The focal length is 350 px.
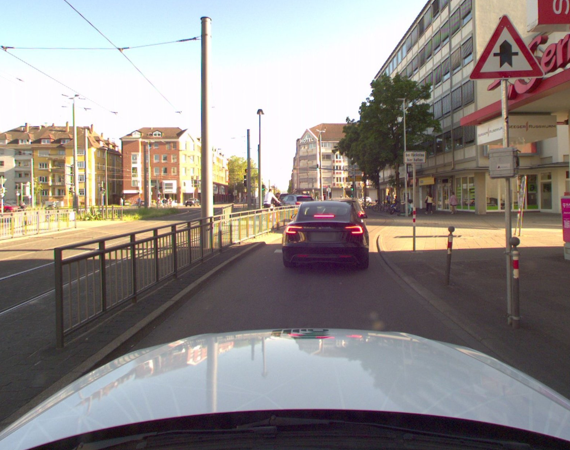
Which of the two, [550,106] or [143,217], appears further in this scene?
[143,217]

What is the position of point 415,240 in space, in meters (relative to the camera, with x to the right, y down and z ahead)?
(4.29, 0.48, 11.43)

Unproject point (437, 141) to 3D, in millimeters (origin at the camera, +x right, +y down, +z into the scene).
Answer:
(14090, -7606, 31431)

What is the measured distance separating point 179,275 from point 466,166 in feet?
86.2

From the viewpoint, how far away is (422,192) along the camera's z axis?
3551 cm

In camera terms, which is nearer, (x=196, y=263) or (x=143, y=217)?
(x=196, y=263)

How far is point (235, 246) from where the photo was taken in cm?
997

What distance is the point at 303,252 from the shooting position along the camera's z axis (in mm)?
7062

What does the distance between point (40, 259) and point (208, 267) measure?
14.9 ft

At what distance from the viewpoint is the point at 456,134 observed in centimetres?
2793

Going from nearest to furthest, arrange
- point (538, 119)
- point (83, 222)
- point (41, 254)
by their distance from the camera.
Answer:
point (538, 119)
point (41, 254)
point (83, 222)

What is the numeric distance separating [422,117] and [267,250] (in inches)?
1002

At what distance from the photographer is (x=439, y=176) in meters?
29.6

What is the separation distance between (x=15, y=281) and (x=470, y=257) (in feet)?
30.2

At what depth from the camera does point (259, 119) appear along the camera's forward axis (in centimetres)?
1282

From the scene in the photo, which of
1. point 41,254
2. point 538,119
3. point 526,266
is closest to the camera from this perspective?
point 526,266

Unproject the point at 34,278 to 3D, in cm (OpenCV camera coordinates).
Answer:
(-457, 94, 671)

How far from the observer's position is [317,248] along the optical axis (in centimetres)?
702

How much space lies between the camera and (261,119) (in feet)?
42.4

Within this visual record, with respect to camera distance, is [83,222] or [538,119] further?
[83,222]

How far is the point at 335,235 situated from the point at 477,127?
206 inches

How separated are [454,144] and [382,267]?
24822mm

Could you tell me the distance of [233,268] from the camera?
7649 millimetres
